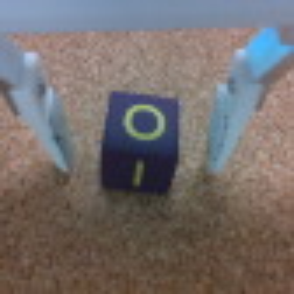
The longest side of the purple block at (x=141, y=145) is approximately 4.6 cm.
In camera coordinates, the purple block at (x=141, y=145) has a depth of 16.1 cm.
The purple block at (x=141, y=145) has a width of 3.2 cm.
